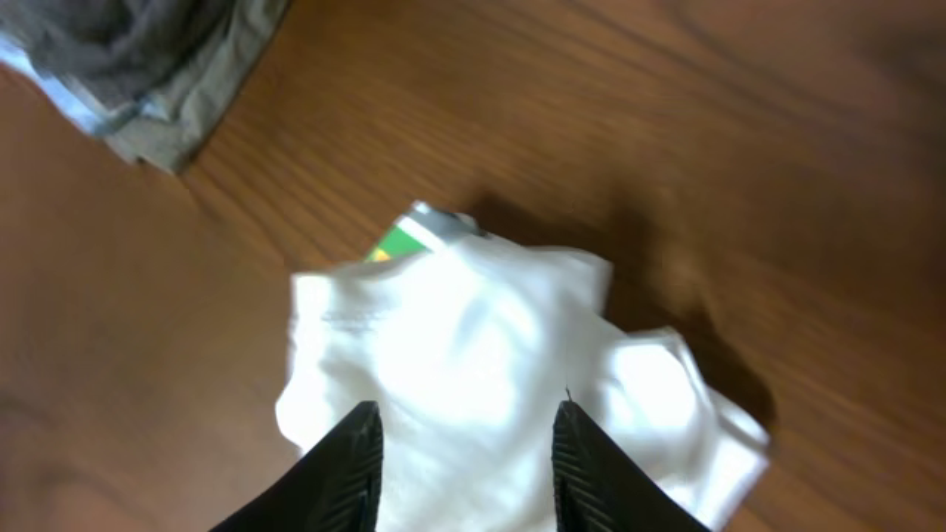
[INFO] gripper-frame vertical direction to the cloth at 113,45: up
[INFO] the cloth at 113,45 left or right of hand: left
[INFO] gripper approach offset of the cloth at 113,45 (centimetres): 24.6
